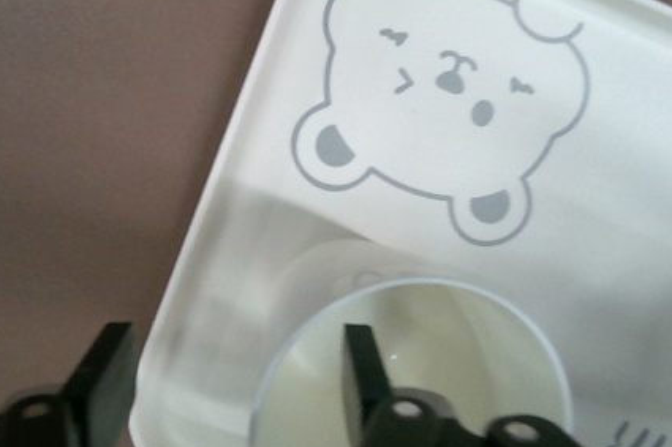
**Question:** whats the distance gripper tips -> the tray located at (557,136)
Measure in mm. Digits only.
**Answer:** 146

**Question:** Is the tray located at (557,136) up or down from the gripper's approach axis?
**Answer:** up

